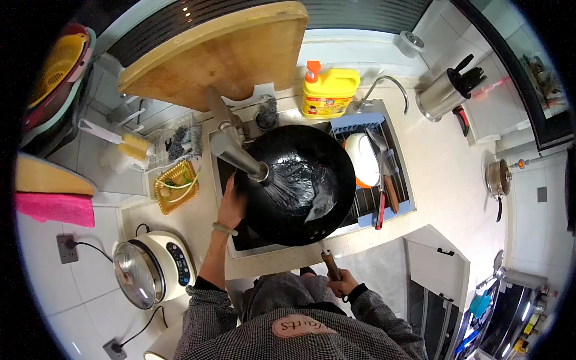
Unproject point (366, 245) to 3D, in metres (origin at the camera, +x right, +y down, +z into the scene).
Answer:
(0.233, 0.189, 0.576)

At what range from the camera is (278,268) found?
55.5 centimetres

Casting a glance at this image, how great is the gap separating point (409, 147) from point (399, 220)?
28.0cm

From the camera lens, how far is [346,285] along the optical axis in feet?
1.525

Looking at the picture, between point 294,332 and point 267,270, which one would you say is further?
point 267,270

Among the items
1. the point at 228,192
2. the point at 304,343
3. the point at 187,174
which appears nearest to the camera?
the point at 304,343

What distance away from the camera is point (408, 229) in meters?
0.581

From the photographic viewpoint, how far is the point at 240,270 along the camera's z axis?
0.549 metres

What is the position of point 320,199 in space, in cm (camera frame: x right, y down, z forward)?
(6.9, 3.1, 56.1)

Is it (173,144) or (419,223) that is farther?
(419,223)

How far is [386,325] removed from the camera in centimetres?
33.6

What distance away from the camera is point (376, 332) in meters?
0.262

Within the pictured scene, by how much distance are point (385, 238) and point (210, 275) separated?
55.7 centimetres

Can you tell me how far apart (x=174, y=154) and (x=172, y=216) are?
0.709ft

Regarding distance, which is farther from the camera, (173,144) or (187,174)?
(187,174)

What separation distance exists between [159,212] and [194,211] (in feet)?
0.528

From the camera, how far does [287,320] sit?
0.946 feet

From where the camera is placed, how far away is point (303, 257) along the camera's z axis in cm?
55.8

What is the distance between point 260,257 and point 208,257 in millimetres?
219

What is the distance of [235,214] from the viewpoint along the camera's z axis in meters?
0.426

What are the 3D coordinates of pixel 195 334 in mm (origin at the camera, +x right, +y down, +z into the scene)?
(-172, 243, 200)

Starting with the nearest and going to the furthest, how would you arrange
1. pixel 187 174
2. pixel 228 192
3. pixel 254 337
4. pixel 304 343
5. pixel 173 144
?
pixel 304 343, pixel 254 337, pixel 228 192, pixel 173 144, pixel 187 174

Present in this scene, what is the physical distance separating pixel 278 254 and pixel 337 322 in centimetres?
30.0
